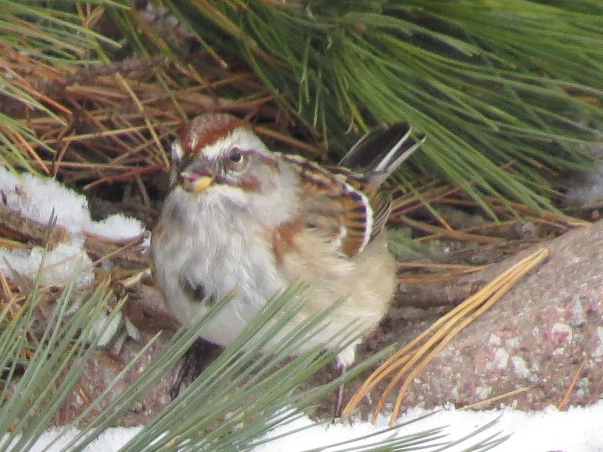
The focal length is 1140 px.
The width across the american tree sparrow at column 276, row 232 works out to 63mm.
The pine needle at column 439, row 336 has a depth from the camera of 317mm.
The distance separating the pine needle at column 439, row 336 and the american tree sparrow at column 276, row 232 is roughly 54mm.
